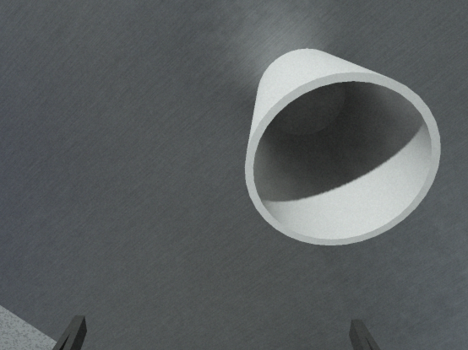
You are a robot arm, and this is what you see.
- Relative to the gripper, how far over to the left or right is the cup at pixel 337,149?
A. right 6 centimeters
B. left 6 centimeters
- A
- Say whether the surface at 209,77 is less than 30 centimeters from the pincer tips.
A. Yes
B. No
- A
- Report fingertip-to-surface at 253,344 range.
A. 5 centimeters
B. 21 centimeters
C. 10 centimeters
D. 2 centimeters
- B
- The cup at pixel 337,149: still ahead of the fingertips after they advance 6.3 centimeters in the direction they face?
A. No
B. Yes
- B
